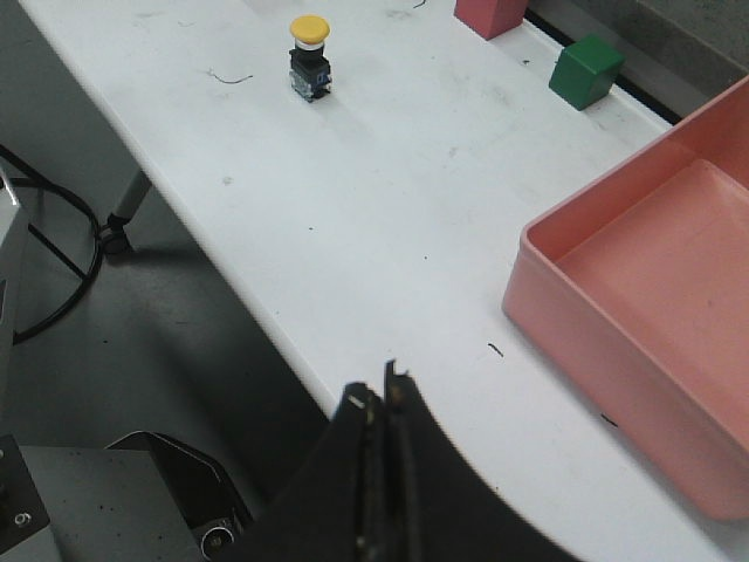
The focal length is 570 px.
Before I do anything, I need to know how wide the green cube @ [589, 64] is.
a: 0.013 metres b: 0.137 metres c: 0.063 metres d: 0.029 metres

c

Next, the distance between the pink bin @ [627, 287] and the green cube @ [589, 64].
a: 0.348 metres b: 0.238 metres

b

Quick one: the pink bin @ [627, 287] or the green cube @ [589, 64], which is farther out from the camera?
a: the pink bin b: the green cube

b

